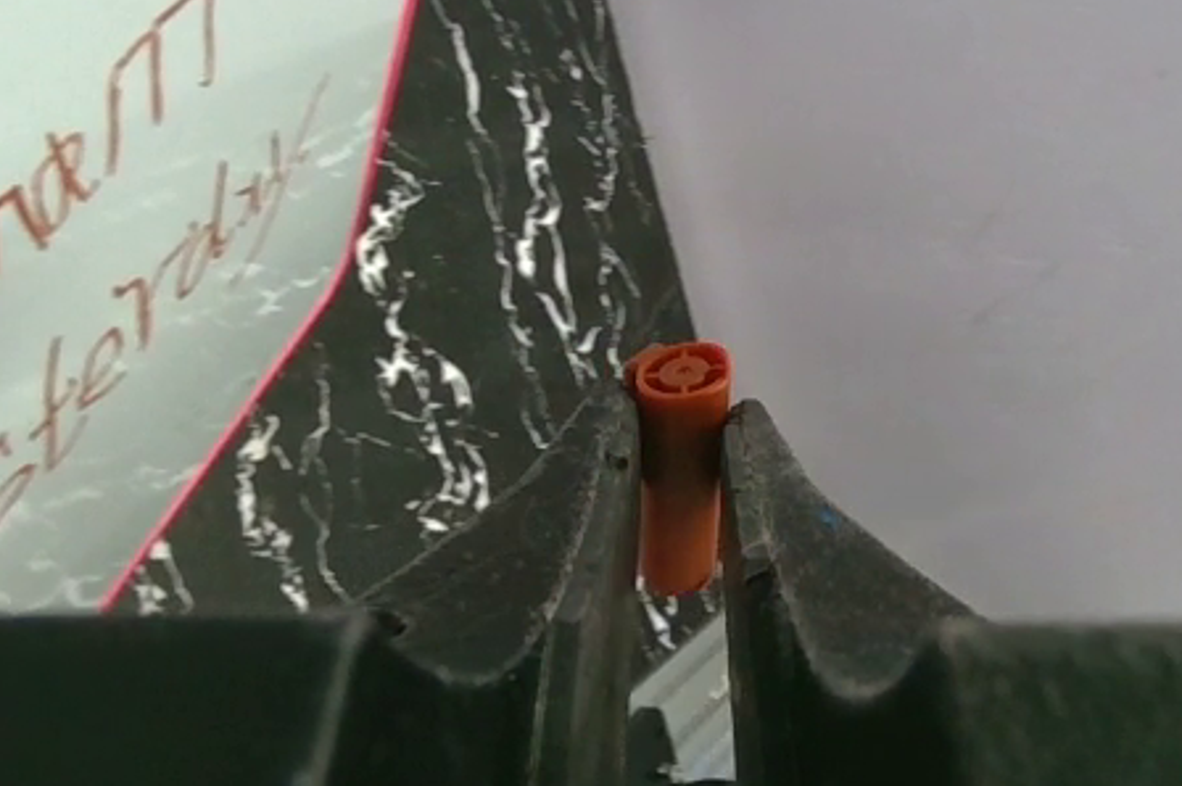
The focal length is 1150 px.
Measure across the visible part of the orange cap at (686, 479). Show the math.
True span ≈ 3.3 cm
Edges: (677, 345), (695, 592)
Span in pixels = √((695 − 677)² + (592 − 345)²) = 248 px
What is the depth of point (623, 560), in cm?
12.3
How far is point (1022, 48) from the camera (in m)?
0.628
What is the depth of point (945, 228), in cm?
67.4
